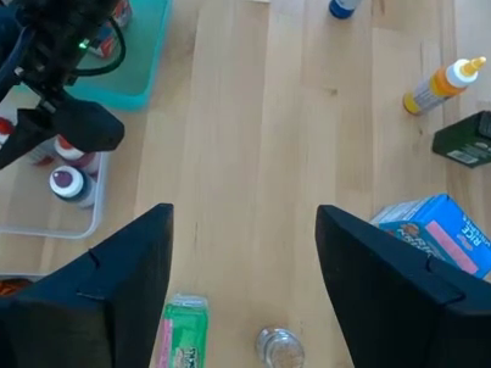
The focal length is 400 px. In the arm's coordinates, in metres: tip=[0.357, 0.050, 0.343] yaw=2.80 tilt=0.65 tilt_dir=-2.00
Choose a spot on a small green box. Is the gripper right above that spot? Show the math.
Small green box: at (486, 138)
Where the gripper would land: (198, 260)
Gap right in the picture ≈ 0.304 m
Gap up in the picture ≈ 0.121 m
Picture right, in the arm's axes = (cos(yaw), sin(yaw)) = (cos(2.80), sin(2.80)) = (-0.942, 0.335)
Picture up, in the arm's axes = (-sin(yaw), cos(yaw)) = (-0.335, -0.942)
Move = gap right × picture right + gap up × picture up = 0.304 × (-0.942, 0.335) + 0.121 × (-0.335, -0.942) = (-0.327, -0.012) m
Goal = tip + move = (0.357, 0.050) + (-0.327, -0.012) = (0.030, 0.038) m
Length of the move = √((-0.327)² + (-0.012)²) = 0.327 m
Lined up (within 0.02 m)? 0.327 ≥ 0.02, so no
